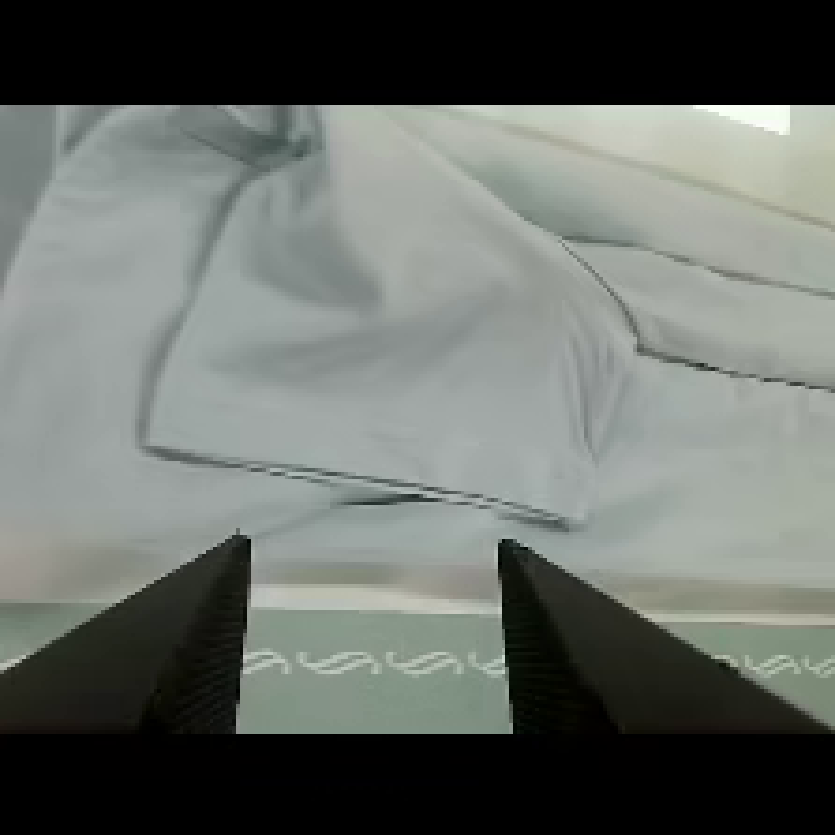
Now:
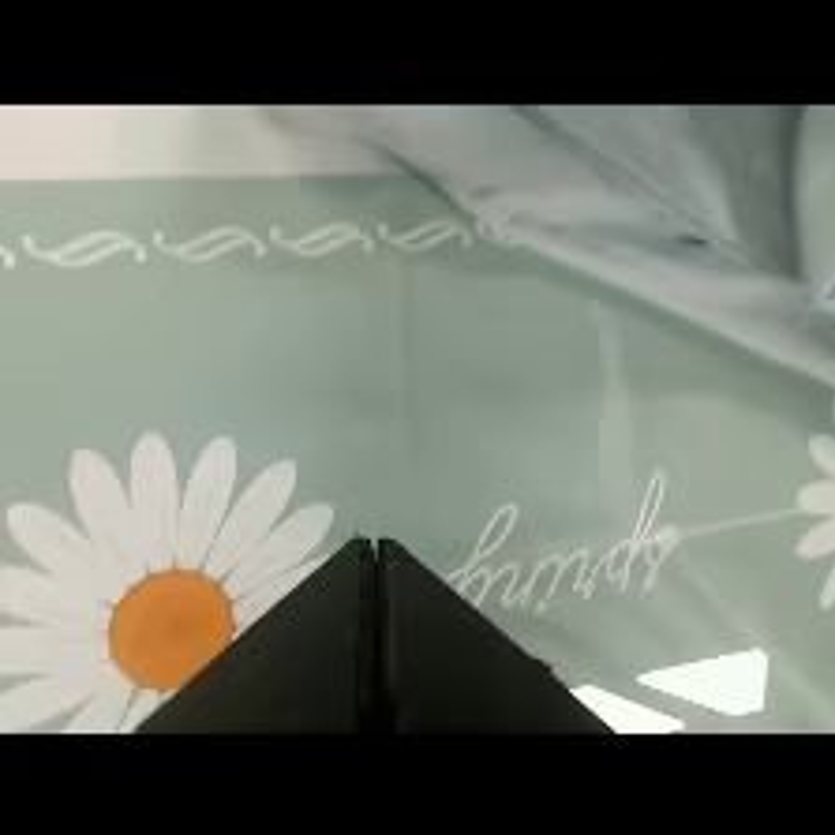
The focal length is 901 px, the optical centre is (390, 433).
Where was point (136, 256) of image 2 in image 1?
[288, 669]
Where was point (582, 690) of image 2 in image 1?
out of view
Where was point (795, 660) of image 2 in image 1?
out of view
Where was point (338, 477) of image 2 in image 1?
out of view
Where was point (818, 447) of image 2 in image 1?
out of view
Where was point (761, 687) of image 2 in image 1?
out of view
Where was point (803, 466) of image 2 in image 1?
out of view
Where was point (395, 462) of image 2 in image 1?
out of view
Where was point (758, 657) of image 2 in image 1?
out of view
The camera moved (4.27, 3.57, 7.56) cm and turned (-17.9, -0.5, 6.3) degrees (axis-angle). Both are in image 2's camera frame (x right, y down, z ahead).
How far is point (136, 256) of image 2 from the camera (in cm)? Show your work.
Same point in image 1: (288, 669)
Lens distortion: small
Corrected for the turn = (288, 669) rotated by (17.9, 0.5, -6.3) degrees = (310, 392)
Disparity in x = 310 − 136 = 174 px
Pixels from centre = 310 − 390 = -80 px
Depth = (focal length × move right − pixels from centre × move ahead) ÷ disparity = (901 × 4.27 − (-80) × 7.56) ÷ 174 = (3847.27 − (-604.8)) ÷ 174 = 4452.07 ÷ 174 = 25.6 cm
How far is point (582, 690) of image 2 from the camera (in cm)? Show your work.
Same point in image 1: out of view, so can't triangulate
Depth ≈ 34.2 cm
